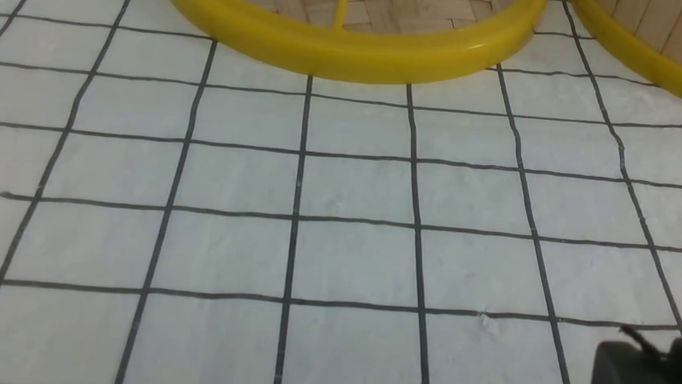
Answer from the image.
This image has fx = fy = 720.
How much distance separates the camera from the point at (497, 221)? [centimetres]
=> 28.9 cm
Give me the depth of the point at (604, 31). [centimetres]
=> 39.1 cm
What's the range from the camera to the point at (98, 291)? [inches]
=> 9.7 in
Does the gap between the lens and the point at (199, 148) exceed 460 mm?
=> no
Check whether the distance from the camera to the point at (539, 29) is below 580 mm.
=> yes
